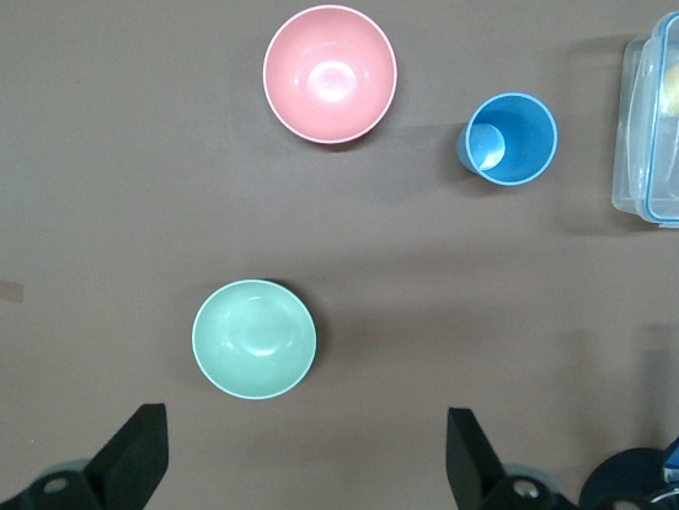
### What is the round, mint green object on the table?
A bowl

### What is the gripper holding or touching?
Nothing

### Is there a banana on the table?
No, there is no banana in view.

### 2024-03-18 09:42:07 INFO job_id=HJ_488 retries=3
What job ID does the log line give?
The job ID is HJ_488.

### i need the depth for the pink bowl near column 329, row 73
about 20.2 inches

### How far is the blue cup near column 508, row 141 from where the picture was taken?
about 20.3 inches

